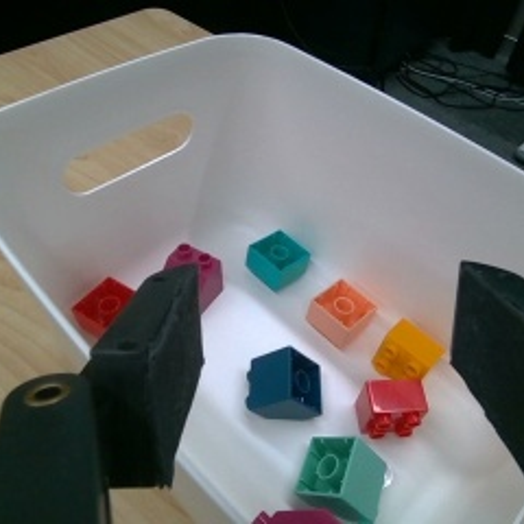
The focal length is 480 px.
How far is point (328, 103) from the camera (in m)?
0.260
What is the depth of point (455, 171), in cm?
22.9
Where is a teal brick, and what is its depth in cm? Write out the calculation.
Location: (280, 258)
Edges: (256, 241), (297, 277)
Size in the image = √((297 - 256)² + (277 - 241)²) = 55 px
True size ≈ 3.7 cm
Distance = focal length · true size / size in the image = 480 · 3.7 / 55 = 32.3 cm
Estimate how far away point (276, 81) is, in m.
0.274
